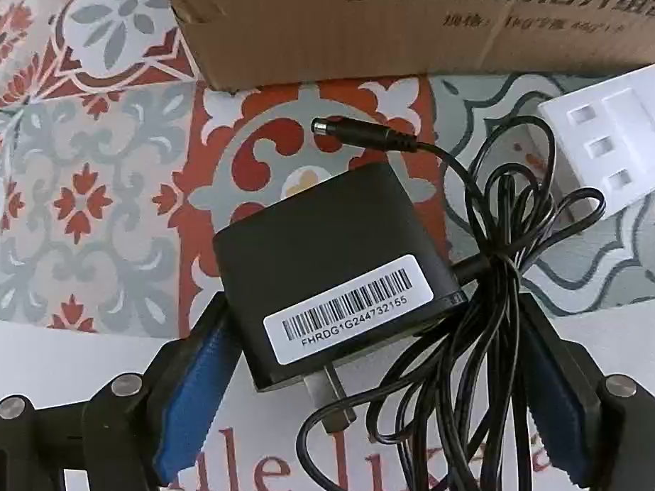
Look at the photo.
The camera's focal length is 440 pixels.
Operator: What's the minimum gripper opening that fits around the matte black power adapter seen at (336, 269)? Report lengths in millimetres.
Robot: 50 millimetres or so.
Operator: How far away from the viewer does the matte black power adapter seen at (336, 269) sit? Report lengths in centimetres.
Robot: Approximately 9.8 centimetres.
